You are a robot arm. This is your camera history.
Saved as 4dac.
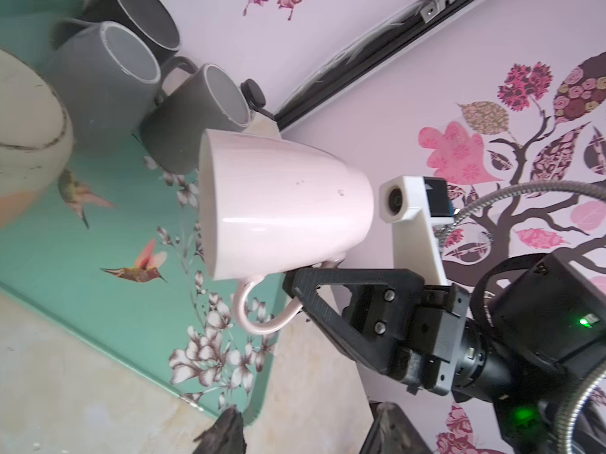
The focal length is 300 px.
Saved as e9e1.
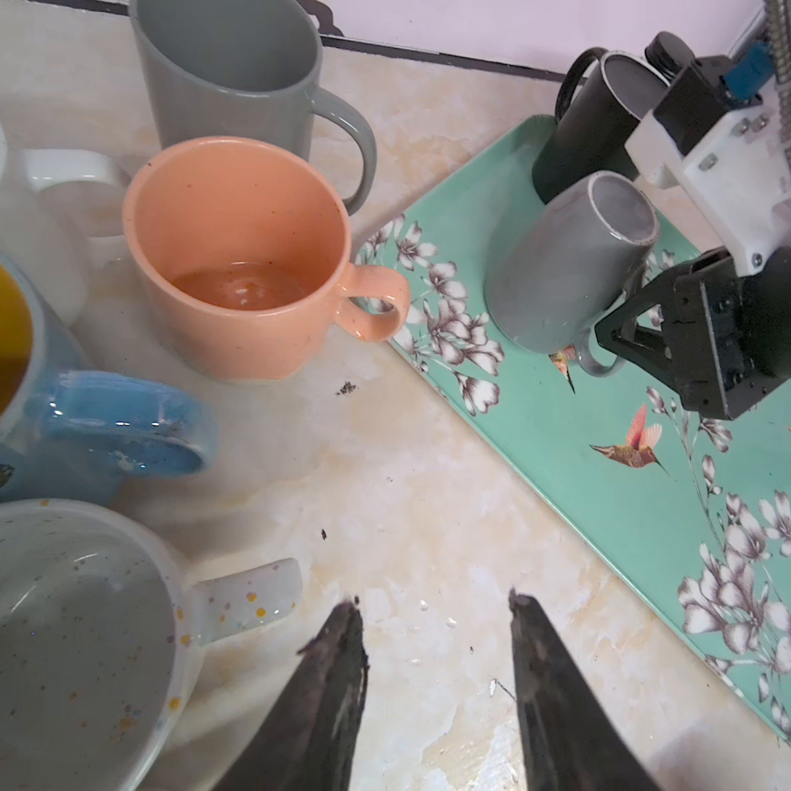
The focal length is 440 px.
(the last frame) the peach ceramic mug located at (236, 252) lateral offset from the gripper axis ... 11.3 cm left
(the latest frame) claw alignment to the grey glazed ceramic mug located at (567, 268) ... 8.5 cm right / 2.2 cm up
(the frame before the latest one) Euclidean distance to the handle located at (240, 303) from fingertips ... 9.8 cm
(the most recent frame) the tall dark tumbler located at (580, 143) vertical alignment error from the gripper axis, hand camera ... 8.5 cm up
